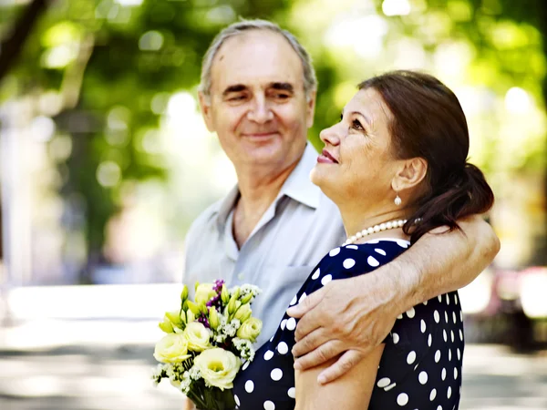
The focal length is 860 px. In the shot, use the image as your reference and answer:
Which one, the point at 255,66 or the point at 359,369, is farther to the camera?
the point at 255,66

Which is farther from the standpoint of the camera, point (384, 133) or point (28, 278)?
point (28, 278)

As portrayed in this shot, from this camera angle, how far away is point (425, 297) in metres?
2.18

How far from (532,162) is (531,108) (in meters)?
2.88

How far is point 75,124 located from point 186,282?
20384mm

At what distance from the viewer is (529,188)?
29.3 meters

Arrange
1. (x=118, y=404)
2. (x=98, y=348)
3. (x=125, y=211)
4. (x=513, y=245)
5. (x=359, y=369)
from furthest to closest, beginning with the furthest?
(x=125, y=211)
(x=513, y=245)
(x=98, y=348)
(x=118, y=404)
(x=359, y=369)

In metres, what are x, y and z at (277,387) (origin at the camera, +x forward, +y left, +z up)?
(2.34, -0.01, -0.50)

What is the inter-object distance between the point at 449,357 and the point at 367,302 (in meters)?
0.36

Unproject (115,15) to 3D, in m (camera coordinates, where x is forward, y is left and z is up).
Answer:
(12.26, 2.26, 2.71)

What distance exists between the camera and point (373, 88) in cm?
238

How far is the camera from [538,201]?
2930 cm

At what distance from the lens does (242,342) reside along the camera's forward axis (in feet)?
8.40

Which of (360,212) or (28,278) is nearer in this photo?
(360,212)

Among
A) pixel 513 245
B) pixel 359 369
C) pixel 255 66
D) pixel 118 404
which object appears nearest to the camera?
pixel 359 369

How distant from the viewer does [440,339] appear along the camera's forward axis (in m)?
2.23

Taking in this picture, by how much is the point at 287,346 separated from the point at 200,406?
638 mm

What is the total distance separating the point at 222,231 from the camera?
342 cm

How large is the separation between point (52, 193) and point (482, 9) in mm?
26540

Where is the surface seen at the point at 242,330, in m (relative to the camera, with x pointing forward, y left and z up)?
(2.61, 0.10, -0.38)

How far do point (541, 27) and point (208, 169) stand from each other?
5203cm

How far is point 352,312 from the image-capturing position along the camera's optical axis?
2064 mm

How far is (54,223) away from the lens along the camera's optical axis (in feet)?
116
